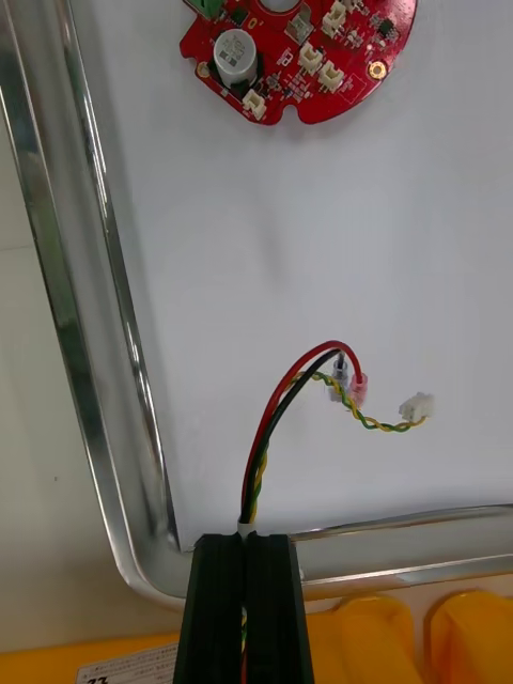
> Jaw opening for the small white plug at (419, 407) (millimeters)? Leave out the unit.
18
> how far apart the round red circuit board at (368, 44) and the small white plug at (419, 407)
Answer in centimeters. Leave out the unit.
16.3
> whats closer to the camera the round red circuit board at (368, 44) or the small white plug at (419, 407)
round red circuit board
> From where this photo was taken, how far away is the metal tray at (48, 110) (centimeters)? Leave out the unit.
16.3
